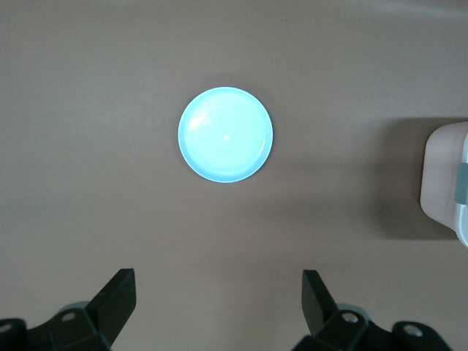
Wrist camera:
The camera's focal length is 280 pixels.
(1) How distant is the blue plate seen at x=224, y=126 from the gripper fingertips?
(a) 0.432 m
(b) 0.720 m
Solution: (a) 0.432 m
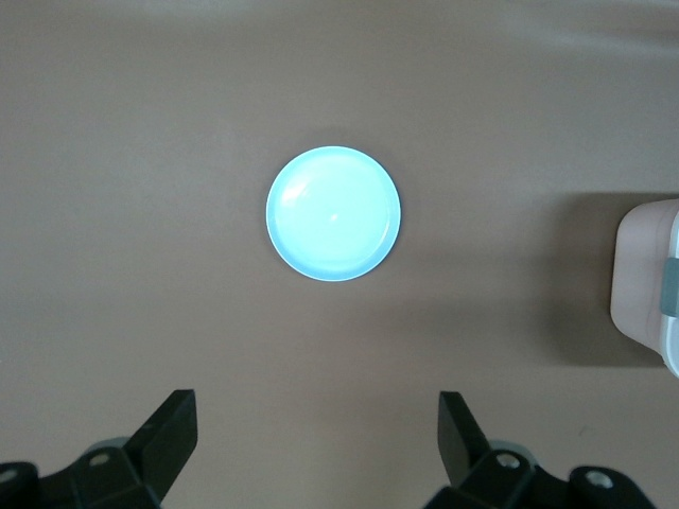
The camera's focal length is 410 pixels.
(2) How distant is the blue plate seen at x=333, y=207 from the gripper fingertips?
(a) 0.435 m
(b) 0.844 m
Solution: (a) 0.435 m
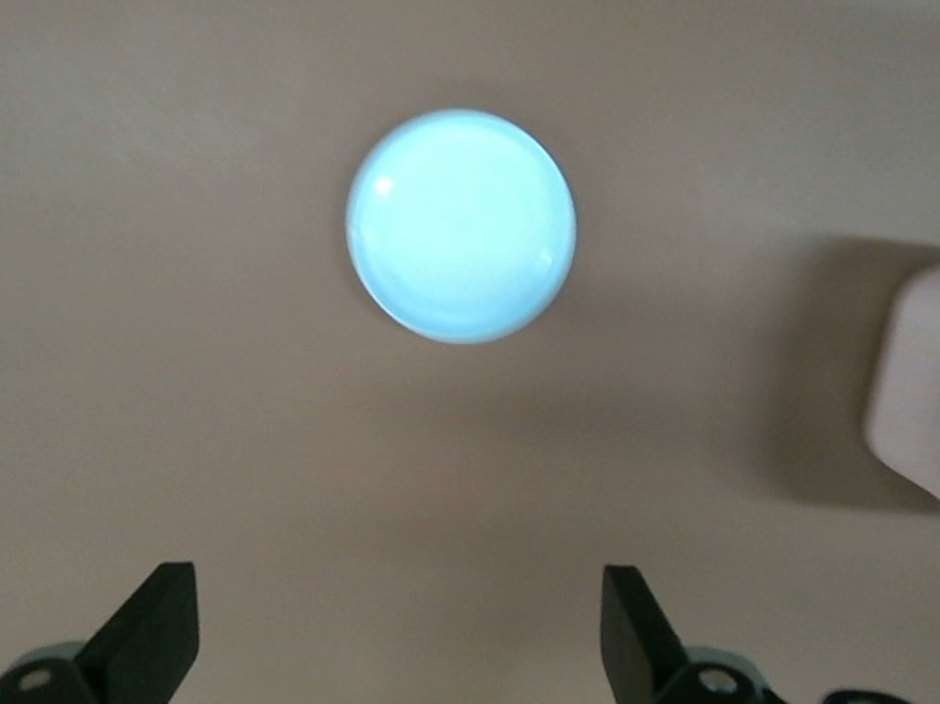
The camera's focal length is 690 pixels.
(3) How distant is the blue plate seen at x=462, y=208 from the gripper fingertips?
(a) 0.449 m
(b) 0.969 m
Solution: (a) 0.449 m
